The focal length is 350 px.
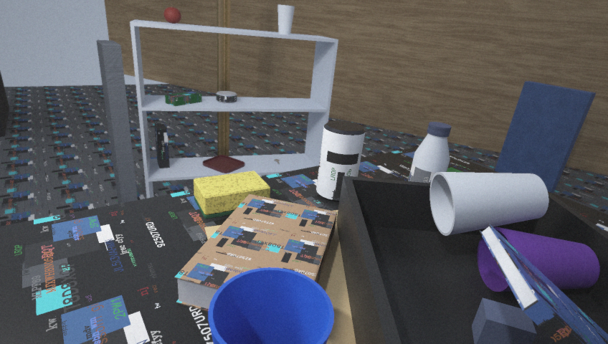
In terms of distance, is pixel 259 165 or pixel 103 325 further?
pixel 259 165

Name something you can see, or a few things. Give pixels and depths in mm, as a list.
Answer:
- can (338, 157): 542 mm
- cup (546, 257): 372 mm
- book (258, 246): 392 mm
- block (502, 325): 310 mm

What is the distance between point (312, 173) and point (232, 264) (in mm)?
341

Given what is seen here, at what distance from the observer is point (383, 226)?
0.510 m

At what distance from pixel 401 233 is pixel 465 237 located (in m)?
0.094

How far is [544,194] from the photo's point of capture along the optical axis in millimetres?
389

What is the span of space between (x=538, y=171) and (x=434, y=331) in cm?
251.6

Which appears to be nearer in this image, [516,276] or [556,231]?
[516,276]

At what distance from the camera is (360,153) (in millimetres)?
555

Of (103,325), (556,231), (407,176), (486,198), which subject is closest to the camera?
(103,325)

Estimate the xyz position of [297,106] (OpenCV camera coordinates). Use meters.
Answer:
(-0.029, -0.282, 1.501)

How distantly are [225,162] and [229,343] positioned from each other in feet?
4.481

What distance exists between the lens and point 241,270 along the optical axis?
1.155 feet

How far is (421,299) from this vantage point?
14.98 inches

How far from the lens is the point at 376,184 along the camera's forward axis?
0.482 metres

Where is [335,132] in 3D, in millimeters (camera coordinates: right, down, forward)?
(48, -59, 530)

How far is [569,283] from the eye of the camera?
380 millimetres

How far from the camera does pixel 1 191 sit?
173.4cm
